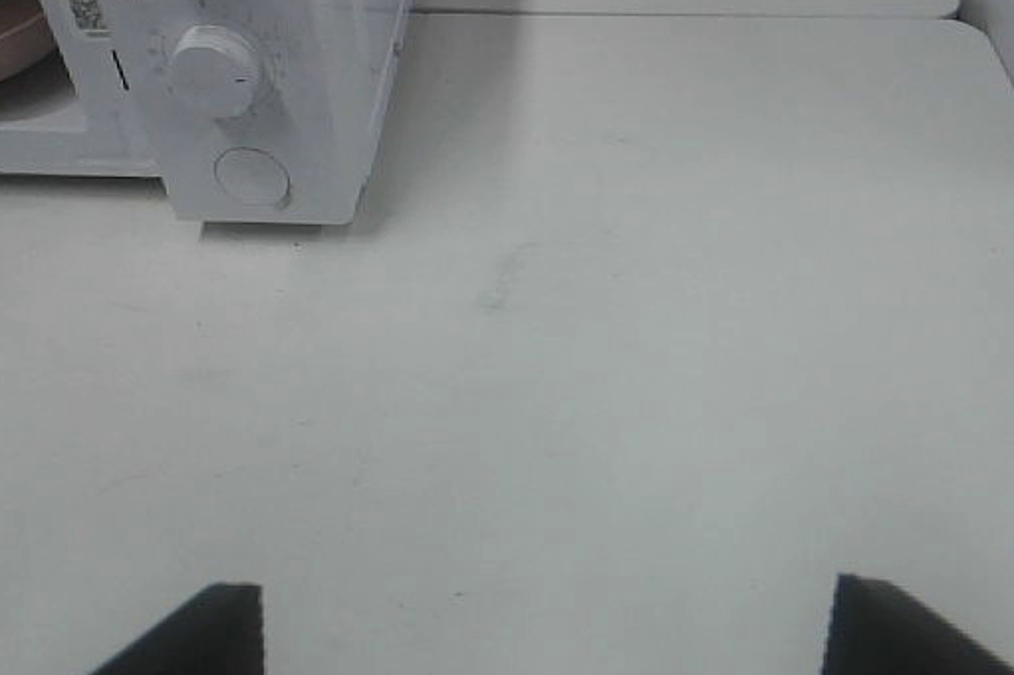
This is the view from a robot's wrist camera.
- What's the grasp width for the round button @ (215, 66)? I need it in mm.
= 40
